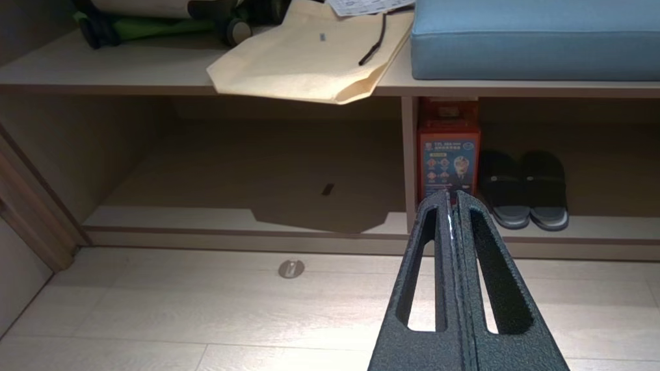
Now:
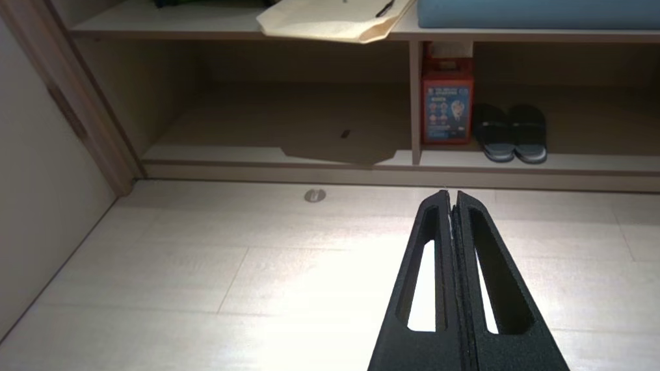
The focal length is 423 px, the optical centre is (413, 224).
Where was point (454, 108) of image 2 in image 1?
[457, 164]
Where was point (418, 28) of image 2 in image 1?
[412, 79]
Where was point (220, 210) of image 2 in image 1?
[176, 290]
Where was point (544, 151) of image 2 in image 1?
[565, 215]
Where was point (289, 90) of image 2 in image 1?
[264, 131]
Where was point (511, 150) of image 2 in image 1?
[526, 214]
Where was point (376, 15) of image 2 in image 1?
[360, 62]
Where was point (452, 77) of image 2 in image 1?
[454, 130]
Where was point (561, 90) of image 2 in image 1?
[579, 129]
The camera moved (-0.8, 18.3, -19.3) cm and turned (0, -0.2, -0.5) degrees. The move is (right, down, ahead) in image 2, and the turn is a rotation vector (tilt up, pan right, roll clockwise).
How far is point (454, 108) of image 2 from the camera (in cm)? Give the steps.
Same point in image 1: (457, 164)
Lens distortion: small
With the camera's turn undone = (457, 164) rotated by (0, 0.2, 0.5) degrees = (459, 164)
Parallax in y = 164 − 108 = 56 px
Pixels from centre = 164 − 224 = -60 px
Depth = (focal length × move down − pixels from centre × move ahead) ÷ parallax = (423 × 18.3 − (-60) × (-19.3)) ÷ 56 = (7740.9 − 1158) ÷ 56 = 6582.9 ÷ 56 = 117.6 cm
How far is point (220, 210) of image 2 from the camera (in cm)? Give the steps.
Same point in image 1: (176, 290)
Lens distortion: small
With the camera's turn undone = (176, 290) rotated by (0, 0.2, 0.5) degrees = (177, 288)
Parallax in y = 288 − 210 = 78 px
Pixels from centre = 288 − 224 = 64 px
Depth = (focal length × move down − pixels from centre × move ahead) ÷ parallax = (423 × 18.3 − 64 × (-19.3)) ÷ 78 = (7740.9 − (-1235.2)) ÷ 78 = 8976.1 ÷ 78 = 115.1 cm
